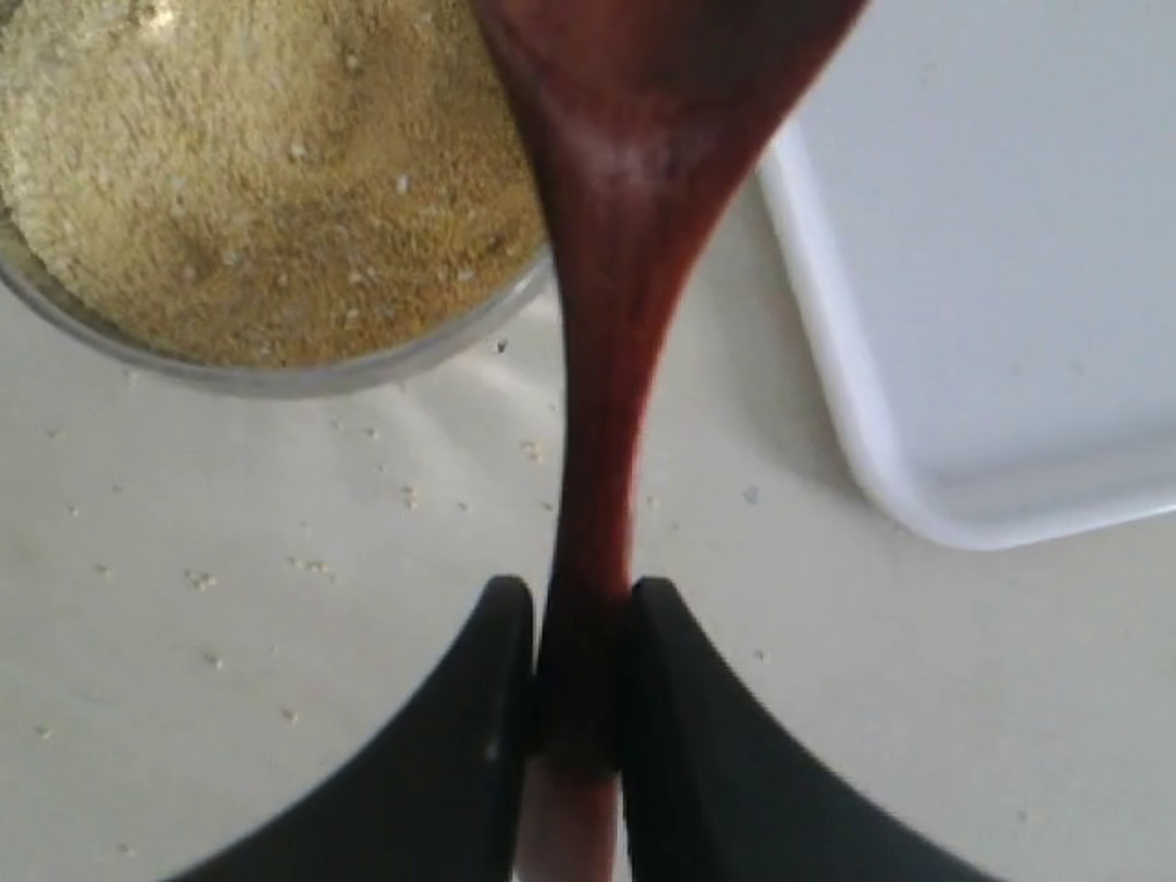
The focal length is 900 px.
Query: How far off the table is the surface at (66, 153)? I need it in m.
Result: Relative to the table, the height of the surface at (66, 153) is 0.053 meters.
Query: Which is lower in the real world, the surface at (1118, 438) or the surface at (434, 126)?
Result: The one that's lower is the surface at (1118, 438).
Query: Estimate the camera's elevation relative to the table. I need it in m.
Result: The camera is 0.230 meters above the table.
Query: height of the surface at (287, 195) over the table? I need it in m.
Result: Measured up from the table, the surface at (287, 195) is at 0.041 meters.
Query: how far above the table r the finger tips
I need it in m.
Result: The fingertips are 0.106 meters off the table.
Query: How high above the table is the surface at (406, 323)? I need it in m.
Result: The surface at (406, 323) is 0.032 meters above the table.
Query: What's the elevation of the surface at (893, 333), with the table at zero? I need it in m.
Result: Relative to the table, the height of the surface at (893, 333) is 0.000 meters.
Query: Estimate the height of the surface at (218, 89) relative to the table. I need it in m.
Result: The surface at (218, 89) is 0.048 meters above the table.
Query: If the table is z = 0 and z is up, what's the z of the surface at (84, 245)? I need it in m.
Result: The surface at (84, 245) is 0.050 meters above the table.
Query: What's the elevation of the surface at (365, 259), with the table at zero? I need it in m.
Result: Relative to the table, the height of the surface at (365, 259) is 0.035 meters.
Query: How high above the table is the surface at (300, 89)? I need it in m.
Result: Relative to the table, the height of the surface at (300, 89) is 0.042 meters.
